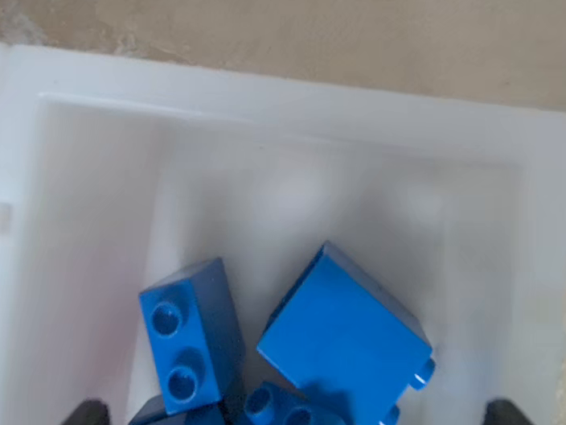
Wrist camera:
I'm about to grab the blue legos. How wide is it? Use mm. Leave out the unit.
40

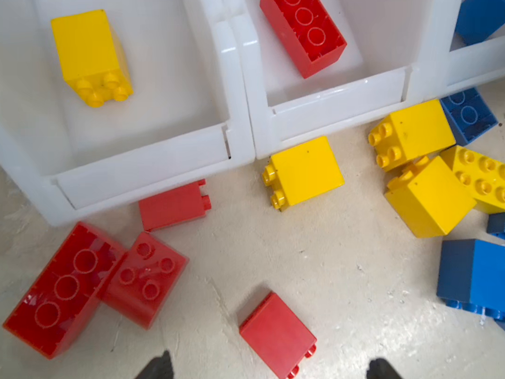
I'm about to grab the small red brick at 274,332. How wide is it? Use mm. Leave out the unit.
40

